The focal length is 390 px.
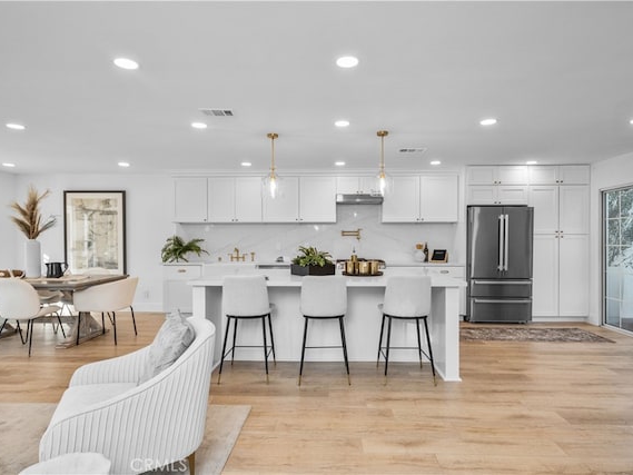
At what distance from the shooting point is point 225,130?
4.13 metres

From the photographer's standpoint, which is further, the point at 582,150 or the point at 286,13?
the point at 582,150

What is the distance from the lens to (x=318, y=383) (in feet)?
11.6

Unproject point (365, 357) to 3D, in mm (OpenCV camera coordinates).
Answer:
(503, 1237, 4070)

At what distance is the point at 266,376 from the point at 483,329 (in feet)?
11.3

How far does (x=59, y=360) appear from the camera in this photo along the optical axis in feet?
13.6

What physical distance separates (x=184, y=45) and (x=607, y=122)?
397 cm

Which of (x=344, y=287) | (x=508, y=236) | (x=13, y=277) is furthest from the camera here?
(x=508, y=236)

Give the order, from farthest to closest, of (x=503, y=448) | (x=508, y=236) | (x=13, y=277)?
(x=508, y=236)
(x=13, y=277)
(x=503, y=448)

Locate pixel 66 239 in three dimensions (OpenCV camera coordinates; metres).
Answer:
(-4.36, 0.04, 6.84)

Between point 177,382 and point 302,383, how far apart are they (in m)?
1.80

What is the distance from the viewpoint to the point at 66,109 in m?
3.43

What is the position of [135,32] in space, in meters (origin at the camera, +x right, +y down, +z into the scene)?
(-0.99, -1.11, 2.14)

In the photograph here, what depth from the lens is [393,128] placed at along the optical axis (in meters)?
4.04

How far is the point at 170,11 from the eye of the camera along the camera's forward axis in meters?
1.95

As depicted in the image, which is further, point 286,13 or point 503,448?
point 503,448

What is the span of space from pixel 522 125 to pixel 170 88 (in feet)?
10.8

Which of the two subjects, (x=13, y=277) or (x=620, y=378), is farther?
(x=13, y=277)

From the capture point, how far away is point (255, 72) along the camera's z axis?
2.67 m

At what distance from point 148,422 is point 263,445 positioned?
91 centimetres

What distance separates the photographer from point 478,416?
2897 millimetres

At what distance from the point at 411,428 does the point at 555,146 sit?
399cm

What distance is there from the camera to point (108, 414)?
1.77 m
